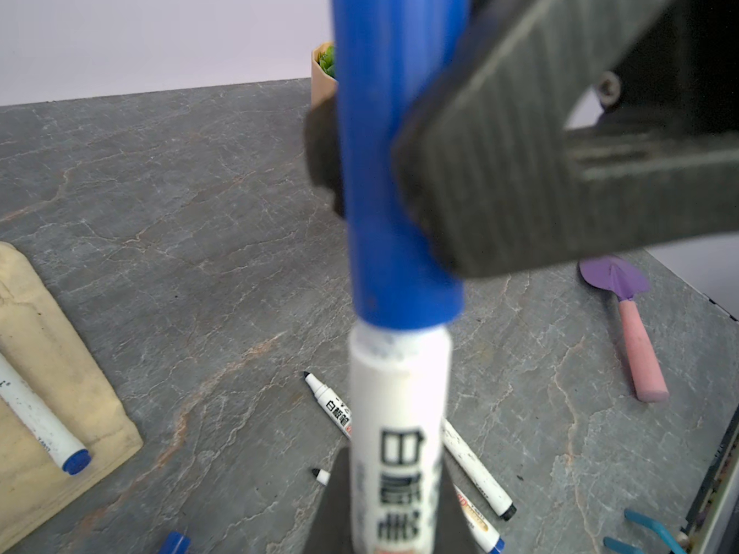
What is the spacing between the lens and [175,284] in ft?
1.11

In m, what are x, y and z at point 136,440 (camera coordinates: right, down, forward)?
(-0.152, 0.099, 0.253)

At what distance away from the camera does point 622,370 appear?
37.9cm

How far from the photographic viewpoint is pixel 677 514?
0.30 metres

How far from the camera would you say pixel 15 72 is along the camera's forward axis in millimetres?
424

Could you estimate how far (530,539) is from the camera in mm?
270

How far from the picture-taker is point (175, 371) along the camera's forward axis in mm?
292

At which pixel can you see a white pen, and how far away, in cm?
[397,435], 5.0 cm

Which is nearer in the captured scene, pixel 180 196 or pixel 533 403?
pixel 533 403

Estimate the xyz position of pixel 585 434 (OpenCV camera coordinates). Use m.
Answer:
(0.191, 0.129, 0.328)

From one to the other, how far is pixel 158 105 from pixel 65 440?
410mm

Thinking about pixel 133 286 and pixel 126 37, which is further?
pixel 126 37

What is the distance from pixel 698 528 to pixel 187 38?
0.74 m

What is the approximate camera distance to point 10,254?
12.30 inches

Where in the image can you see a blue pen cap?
(388, 130)

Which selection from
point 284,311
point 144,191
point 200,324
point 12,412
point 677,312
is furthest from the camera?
point 677,312

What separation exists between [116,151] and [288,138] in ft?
0.65

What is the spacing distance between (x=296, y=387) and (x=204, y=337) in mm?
85

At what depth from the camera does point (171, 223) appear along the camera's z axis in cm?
37.7
